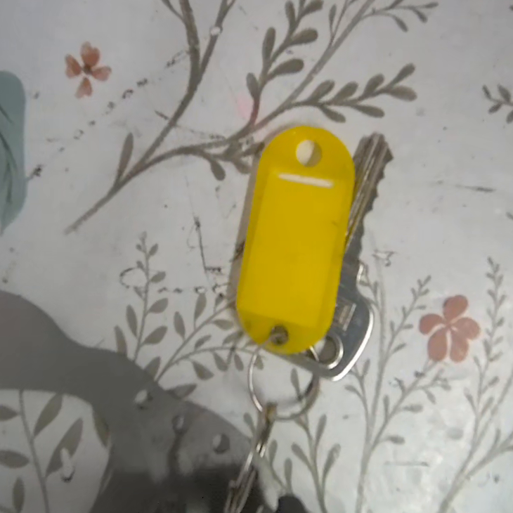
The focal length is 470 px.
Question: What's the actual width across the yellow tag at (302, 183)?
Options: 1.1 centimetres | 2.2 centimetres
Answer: 2.2 centimetres

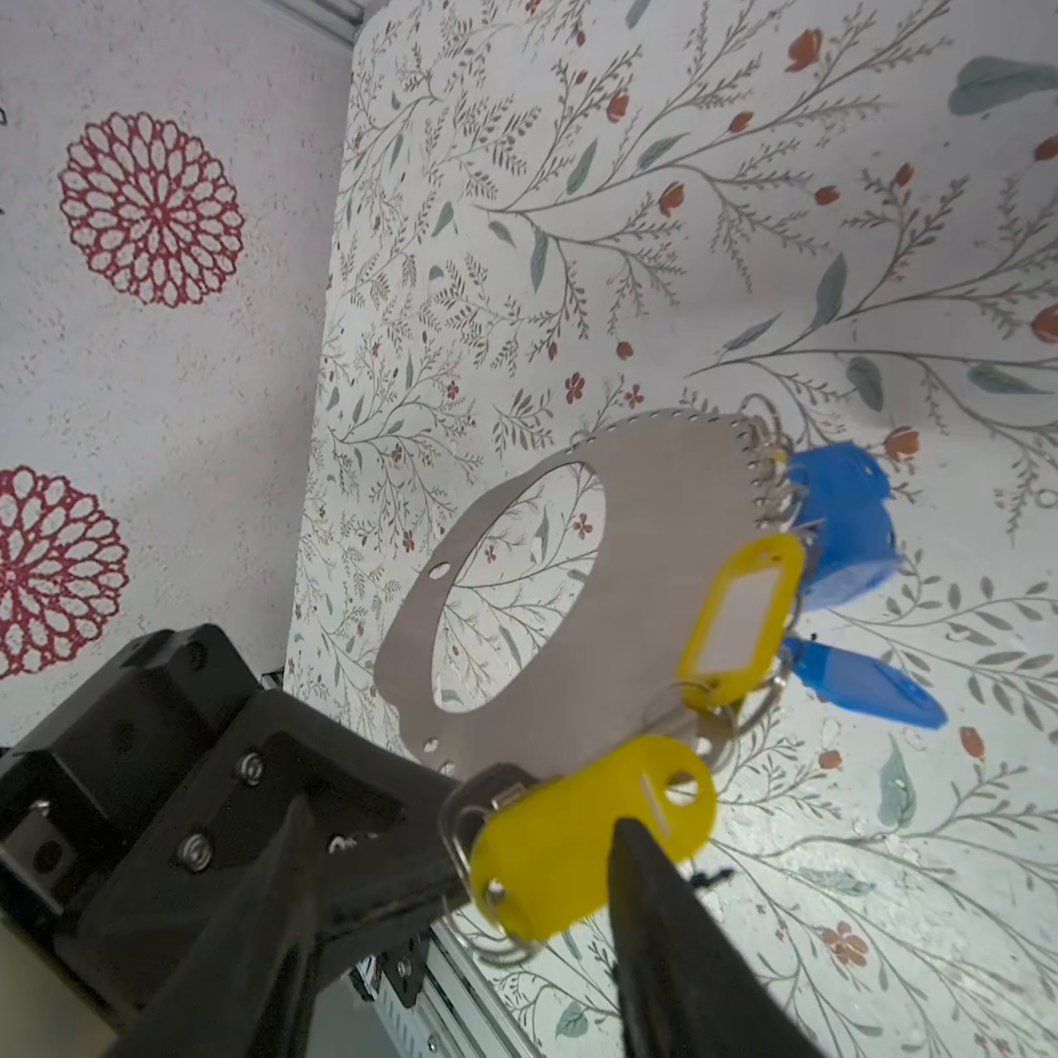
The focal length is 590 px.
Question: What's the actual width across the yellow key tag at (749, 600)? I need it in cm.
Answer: 1.8 centimetres.

